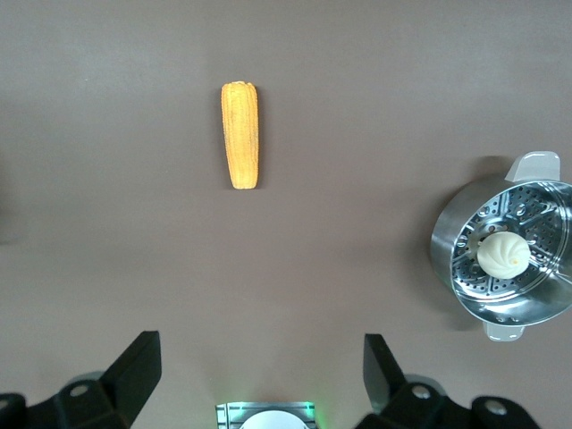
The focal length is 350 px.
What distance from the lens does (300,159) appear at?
1.802 ft

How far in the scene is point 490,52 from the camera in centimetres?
50.8

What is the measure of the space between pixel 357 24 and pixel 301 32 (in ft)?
0.27

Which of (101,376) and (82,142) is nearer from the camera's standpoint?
(101,376)

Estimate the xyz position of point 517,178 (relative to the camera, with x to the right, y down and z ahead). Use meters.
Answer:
(0.332, -0.054, 0.495)

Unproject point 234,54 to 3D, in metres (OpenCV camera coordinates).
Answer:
(-0.079, -0.237, 0.505)

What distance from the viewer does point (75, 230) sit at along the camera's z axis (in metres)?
0.58

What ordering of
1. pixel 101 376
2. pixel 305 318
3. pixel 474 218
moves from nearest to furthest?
pixel 101 376 < pixel 474 218 < pixel 305 318

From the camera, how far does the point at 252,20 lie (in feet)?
1.61

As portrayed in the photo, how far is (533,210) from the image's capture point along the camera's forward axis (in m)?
0.57

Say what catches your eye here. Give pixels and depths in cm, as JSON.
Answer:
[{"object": "steamer", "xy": [458, 234], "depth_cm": 50.3}, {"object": "corn", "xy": [241, 134], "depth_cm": 49.3}]

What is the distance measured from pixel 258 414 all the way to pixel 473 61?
724 mm

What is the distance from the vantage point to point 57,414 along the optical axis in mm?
97

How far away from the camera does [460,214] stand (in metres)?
0.52

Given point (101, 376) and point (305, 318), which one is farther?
point (305, 318)

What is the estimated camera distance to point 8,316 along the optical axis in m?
0.62

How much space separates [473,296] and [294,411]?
1.346ft

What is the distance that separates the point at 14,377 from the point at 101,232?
0.36 meters
